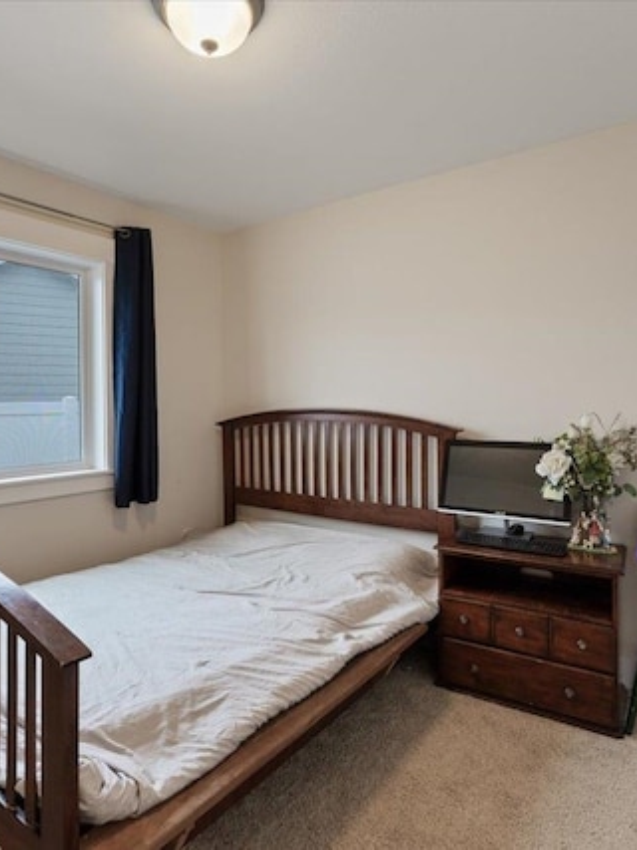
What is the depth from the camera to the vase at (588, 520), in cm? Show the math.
Edges: (593, 497), (592, 551)
Physical span across the view ~ 22.8 cm
Span in pixels = sqrt((593 - 592)**2 + (551 - 497)**2) = 54 px
Focal length ~ 540 px
Distance = focal length * physical span / span in pixels = 540 * 22.8 / 54 = 228.0 cm
